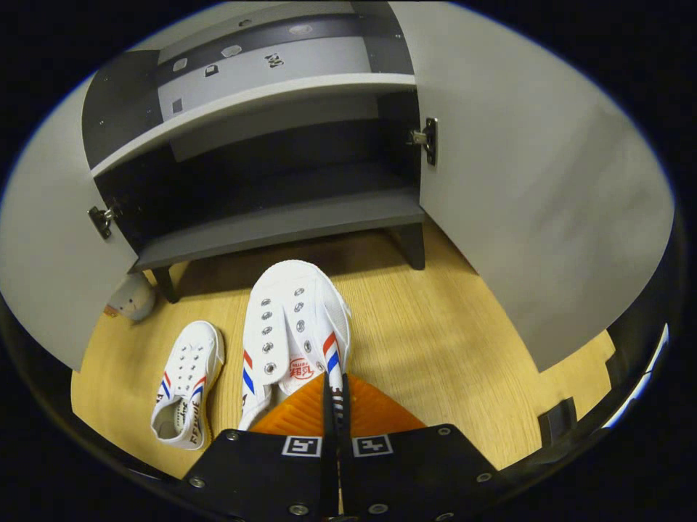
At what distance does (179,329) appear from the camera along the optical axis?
31.4 cm

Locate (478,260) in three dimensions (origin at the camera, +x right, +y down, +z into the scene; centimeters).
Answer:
(12.8, -0.1, 20.1)

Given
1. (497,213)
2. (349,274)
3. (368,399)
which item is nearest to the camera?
(368,399)

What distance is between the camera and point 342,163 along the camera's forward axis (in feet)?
1.71

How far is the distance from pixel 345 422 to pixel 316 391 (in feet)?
0.11

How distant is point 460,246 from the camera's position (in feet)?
0.75

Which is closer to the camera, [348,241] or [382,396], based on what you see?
[382,396]

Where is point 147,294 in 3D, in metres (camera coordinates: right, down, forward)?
(-0.407, 0.075, 0.329)

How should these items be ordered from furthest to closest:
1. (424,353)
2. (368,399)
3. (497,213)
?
1. (424,353)
2. (497,213)
3. (368,399)

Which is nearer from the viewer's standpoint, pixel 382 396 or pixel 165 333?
pixel 382 396

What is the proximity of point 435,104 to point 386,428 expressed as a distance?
288 millimetres

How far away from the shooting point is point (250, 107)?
19.5 centimetres

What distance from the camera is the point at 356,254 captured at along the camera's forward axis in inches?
17.20

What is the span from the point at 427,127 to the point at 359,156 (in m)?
0.36

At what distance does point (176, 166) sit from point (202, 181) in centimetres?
9.3

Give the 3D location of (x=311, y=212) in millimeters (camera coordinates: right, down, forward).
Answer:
(-53, -80, 325)

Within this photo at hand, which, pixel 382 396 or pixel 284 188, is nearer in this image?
pixel 382 396

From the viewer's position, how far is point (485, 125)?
0.13 metres

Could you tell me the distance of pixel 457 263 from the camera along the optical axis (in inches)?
15.46

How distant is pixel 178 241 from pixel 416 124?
41.3 cm

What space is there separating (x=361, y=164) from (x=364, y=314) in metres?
0.38

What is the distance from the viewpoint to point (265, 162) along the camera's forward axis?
0.50 metres

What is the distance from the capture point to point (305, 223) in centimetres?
30.2
